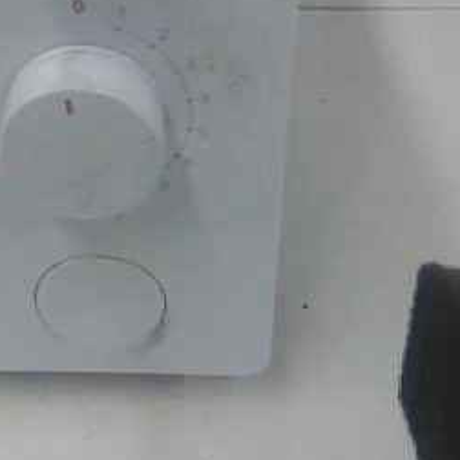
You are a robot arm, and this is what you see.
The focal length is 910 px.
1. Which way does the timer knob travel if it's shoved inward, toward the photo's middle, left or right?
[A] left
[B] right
[B] right
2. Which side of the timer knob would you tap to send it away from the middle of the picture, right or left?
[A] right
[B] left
[A] right
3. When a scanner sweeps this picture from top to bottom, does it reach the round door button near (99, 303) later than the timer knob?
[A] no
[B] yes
[B] yes
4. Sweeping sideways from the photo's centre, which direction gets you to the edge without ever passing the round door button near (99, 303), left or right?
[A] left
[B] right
[B] right
